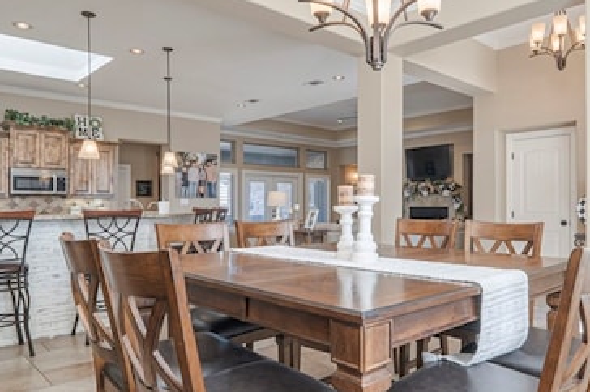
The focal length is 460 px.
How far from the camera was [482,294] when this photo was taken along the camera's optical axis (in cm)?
126

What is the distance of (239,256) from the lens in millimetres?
2091

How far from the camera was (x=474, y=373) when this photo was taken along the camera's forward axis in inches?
52.0

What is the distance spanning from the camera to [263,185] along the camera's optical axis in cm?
1115

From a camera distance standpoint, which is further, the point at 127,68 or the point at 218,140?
the point at 218,140

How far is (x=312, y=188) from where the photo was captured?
470 inches

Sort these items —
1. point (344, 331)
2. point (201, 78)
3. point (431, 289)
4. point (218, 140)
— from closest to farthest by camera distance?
point (344, 331)
point (431, 289)
point (201, 78)
point (218, 140)

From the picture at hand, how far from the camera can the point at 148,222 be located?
4.62 metres

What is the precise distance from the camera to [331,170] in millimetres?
12283

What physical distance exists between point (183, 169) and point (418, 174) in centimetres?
478

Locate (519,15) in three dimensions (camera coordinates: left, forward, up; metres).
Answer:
(-1.71, 3.34, 1.36)

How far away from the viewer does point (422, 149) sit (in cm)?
955

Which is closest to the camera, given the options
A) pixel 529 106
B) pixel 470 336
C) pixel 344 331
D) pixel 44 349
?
pixel 344 331

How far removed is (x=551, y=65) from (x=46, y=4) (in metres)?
5.08

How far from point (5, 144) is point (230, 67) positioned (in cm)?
337

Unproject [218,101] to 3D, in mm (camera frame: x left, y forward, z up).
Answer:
(1194, 7521, 1507)

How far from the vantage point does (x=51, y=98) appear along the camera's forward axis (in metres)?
7.15

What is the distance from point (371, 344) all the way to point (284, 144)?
1047cm

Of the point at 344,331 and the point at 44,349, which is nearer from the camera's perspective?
the point at 344,331

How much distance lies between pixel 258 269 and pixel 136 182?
8.09m

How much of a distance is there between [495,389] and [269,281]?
2.38ft

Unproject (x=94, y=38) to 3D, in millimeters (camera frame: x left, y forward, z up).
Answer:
(2000, 4905, 1594)

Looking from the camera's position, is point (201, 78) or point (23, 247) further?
point (201, 78)
